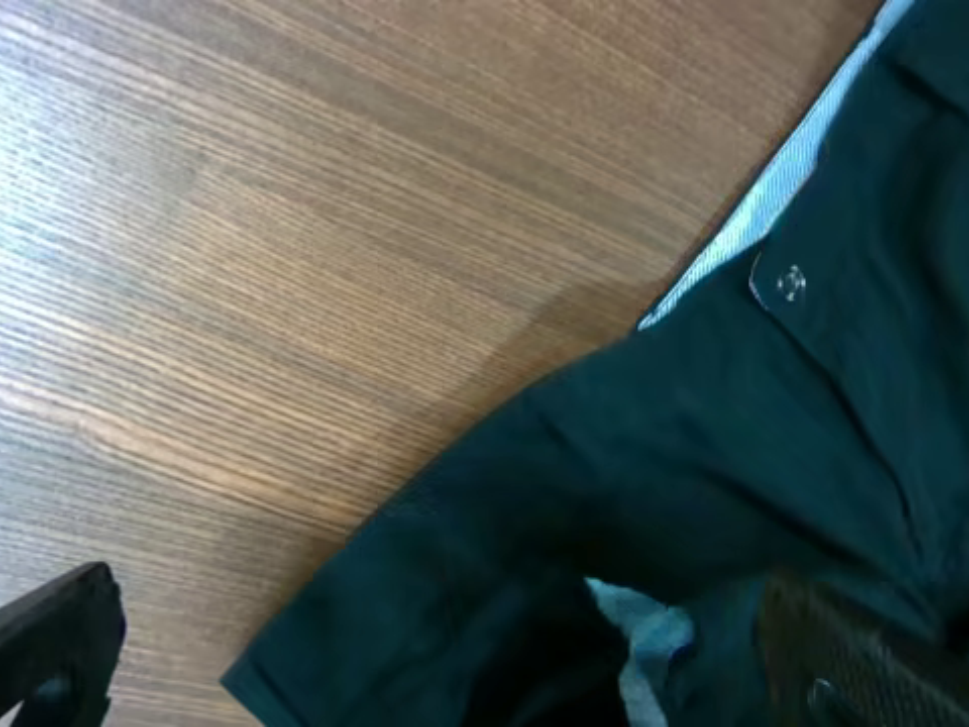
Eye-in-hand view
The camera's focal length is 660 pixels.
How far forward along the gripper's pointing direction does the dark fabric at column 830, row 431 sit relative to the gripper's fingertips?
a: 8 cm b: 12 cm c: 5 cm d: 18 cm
d: 18 cm
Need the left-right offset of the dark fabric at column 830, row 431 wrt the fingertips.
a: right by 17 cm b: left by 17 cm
a: right by 17 cm
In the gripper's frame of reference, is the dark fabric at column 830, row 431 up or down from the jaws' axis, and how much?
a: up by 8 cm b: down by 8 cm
b: down by 8 cm
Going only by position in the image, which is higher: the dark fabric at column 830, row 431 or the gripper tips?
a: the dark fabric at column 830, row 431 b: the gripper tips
a: the dark fabric at column 830, row 431
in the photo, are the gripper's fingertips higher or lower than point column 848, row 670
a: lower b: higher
b: higher
